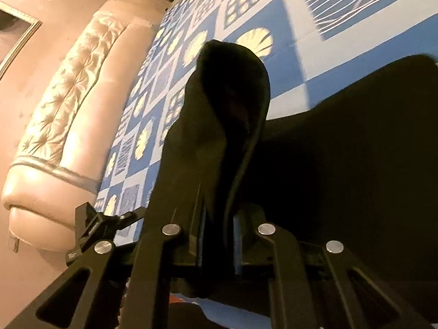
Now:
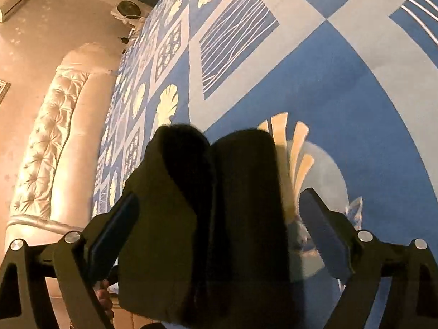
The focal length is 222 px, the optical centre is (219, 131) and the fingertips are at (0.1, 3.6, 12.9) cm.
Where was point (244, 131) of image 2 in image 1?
[416, 59]
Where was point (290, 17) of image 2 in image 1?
out of view
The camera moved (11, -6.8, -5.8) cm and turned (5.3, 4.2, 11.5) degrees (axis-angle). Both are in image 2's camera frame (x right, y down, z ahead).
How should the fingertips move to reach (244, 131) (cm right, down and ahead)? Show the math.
In image 1: (416, 59)
Lens distortion: too large to triangulate
Depth by eye ~ 18.2 cm
Right of the camera = (x - centre x) * depth / focal length = (244 - 219) * 18.2 / 222 = 2.0 cm
Down from the camera = (y - centre y) * depth / focal length = (131 - 131) * 18.2 / 222 = 0.0 cm
From the fingertips = (right, down, depth) - fingertips = (2.0, 0.0, 18.2) - (0.1, 3.6, 12.9) = (1.9, -3.6, 5.3) cm
Between the fingers? no
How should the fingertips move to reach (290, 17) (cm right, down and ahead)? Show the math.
In image 1: out of view, so can't triangulate
Depth by eye ~ 20.8 cm
Right of the camera ~ 7.7 cm
Down from the camera ~ -12.3 cm
From the fingertips = (right, down, depth) - fingertips = (7.7, -12.3, 20.8) - (0.1, 3.6, 12.9) = (7.6, -15.9, 7.9) cm
Between the fingers? no
